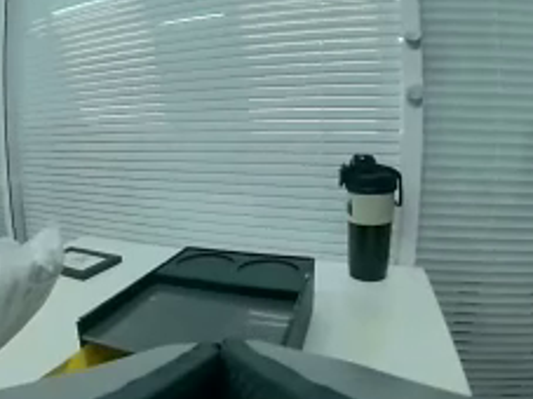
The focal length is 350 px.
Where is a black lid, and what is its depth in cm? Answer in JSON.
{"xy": [367, 177], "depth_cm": 54.2}
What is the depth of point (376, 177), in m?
0.54
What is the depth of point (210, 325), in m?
0.35
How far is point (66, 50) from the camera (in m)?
0.84
